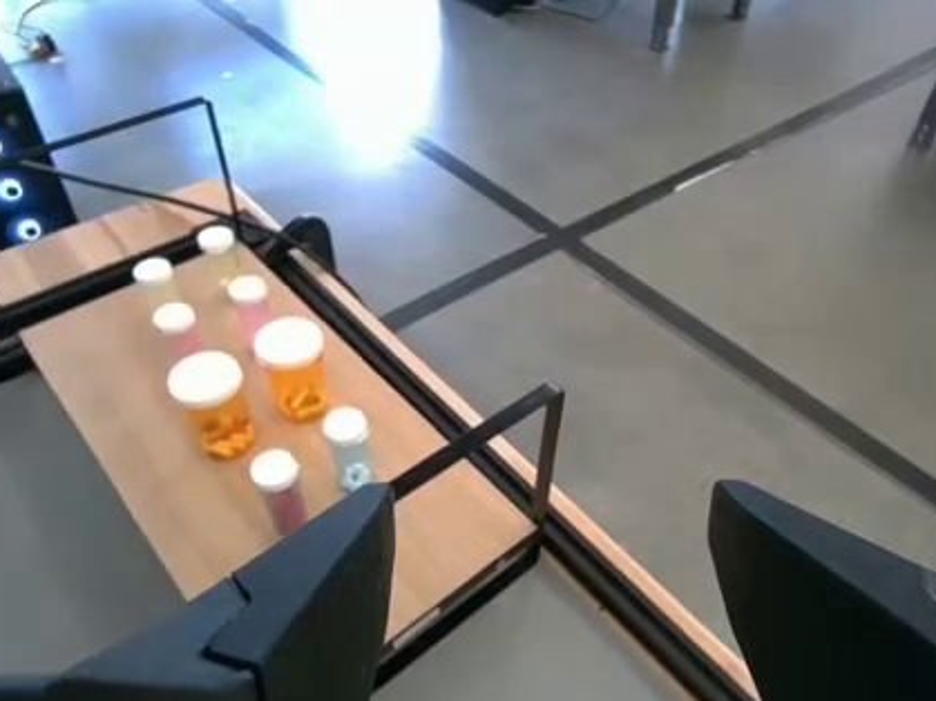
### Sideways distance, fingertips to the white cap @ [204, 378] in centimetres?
19.5 left

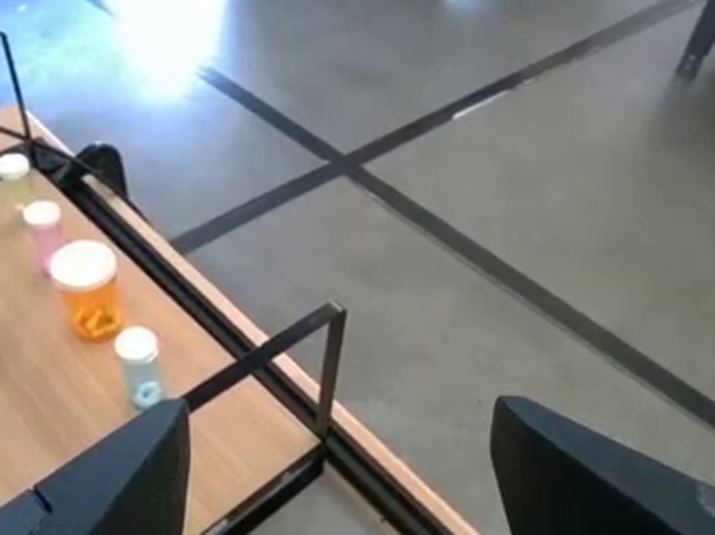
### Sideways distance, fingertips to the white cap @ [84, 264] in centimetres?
15.7 left

